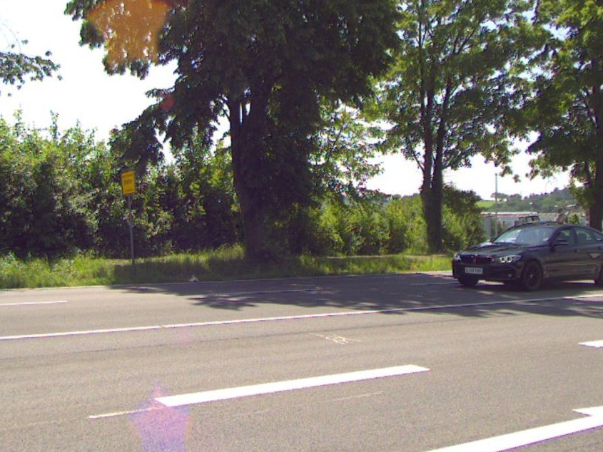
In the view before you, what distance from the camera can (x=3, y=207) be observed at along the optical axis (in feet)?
66.4

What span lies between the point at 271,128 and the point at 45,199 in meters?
7.54

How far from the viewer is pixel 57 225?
72.2 feet

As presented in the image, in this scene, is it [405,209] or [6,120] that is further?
[405,209]

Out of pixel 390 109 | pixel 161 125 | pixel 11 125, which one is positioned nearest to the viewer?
pixel 161 125

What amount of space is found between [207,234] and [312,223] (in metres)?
8.65

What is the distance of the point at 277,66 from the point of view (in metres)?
20.7

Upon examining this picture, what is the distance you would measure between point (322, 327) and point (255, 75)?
13.6 m

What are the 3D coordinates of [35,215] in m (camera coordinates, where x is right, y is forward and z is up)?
(-8.15, 20.53, 0.30)

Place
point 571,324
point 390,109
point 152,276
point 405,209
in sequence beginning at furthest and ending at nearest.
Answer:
point 405,209
point 390,109
point 152,276
point 571,324

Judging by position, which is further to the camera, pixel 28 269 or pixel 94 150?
pixel 94 150

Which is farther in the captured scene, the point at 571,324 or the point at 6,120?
the point at 6,120

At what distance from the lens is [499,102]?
35720mm

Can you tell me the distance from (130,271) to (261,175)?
21.1ft

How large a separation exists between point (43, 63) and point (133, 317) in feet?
40.8

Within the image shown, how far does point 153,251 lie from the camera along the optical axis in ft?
80.8

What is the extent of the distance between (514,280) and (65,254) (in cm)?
1239

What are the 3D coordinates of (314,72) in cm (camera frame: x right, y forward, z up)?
(33, 2285, 473)

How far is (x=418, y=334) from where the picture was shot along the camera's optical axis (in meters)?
9.03

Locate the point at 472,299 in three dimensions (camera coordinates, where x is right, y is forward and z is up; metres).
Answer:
(2.99, 13.50, -1.26)

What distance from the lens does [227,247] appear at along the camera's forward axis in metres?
24.0

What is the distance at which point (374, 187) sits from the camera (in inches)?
1161

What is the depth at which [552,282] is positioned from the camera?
677 inches
